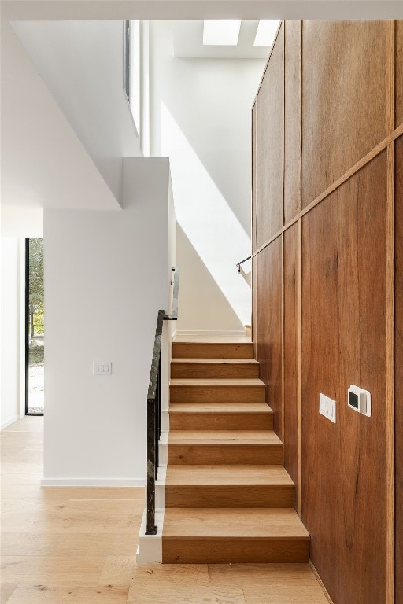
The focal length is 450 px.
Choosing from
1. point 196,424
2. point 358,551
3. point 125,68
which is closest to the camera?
point 358,551

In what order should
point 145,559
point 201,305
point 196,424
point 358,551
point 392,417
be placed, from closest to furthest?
point 392,417, point 358,551, point 145,559, point 196,424, point 201,305

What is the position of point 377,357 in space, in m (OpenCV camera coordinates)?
(0.63, 0.20, 1.61)

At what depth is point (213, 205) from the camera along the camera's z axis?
6.38 meters

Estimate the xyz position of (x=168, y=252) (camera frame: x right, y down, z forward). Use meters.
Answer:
(-0.28, -0.44, 3.90)

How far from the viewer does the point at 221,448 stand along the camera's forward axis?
3.15m

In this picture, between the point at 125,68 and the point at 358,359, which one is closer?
the point at 358,359

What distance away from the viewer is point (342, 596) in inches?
77.5

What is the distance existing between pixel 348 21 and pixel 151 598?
2.81m

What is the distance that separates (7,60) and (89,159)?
1001mm

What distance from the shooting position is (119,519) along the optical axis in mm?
3152

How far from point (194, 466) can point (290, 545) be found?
86cm

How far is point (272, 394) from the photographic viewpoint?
3439 millimetres

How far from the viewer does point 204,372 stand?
13.1 feet

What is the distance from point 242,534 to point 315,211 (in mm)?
1831

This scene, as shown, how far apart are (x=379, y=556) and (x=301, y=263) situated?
1.55 m

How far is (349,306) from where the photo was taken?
1.87 m

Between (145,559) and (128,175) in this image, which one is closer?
(145,559)

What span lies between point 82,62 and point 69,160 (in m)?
0.51

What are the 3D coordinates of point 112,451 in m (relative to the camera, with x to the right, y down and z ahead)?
(-0.75, 1.27, 3.79)

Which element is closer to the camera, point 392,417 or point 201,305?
point 392,417

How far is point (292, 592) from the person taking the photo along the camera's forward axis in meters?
2.24

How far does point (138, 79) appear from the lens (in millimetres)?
5539
